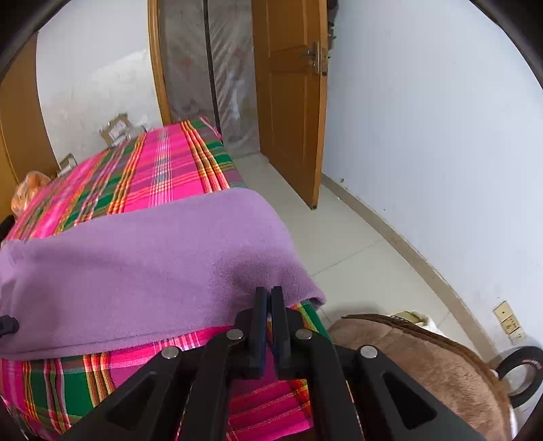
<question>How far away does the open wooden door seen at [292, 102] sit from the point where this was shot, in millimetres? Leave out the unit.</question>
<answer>1057</answer>
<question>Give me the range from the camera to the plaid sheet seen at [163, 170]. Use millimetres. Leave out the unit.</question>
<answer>290</answer>
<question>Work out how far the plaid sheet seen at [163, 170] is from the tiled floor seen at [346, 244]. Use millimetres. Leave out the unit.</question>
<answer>1009</answer>
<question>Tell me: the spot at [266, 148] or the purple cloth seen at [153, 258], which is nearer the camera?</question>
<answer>purple cloth seen at [153, 258]</answer>
